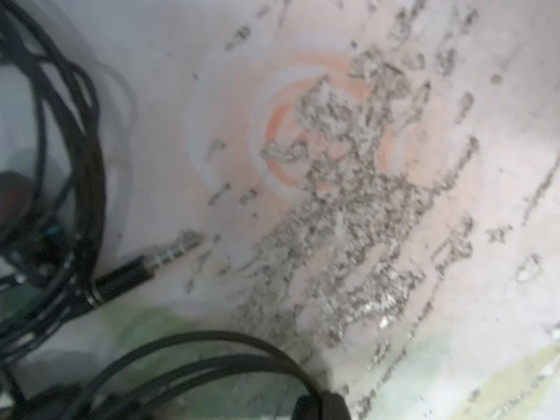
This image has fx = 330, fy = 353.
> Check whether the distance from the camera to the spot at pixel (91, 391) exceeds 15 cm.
No.
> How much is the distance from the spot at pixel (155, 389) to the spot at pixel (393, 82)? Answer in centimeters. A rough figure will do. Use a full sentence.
Between the spot at pixel (155, 389) and the spot at pixel (393, 82), the distance is 10 cm.
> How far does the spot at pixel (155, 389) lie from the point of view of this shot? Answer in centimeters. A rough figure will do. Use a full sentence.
The estimated depth of the spot at pixel (155, 389) from the camera is 9 cm.
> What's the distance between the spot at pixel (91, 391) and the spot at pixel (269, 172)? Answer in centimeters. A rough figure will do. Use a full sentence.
The distance separating the spot at pixel (91, 391) and the spot at pixel (269, 172) is roughly 7 cm.
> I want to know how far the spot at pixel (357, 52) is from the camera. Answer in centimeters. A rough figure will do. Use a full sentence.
In camera coordinates, the spot at pixel (357, 52) has a depth of 8 cm.
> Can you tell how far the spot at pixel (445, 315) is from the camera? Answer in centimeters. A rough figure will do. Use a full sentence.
Along the camera's viewing axis, the spot at pixel (445, 315) is 9 cm out.
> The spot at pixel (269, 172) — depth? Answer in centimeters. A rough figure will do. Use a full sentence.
The distance between the lens and the spot at pixel (269, 172) is 8 cm.
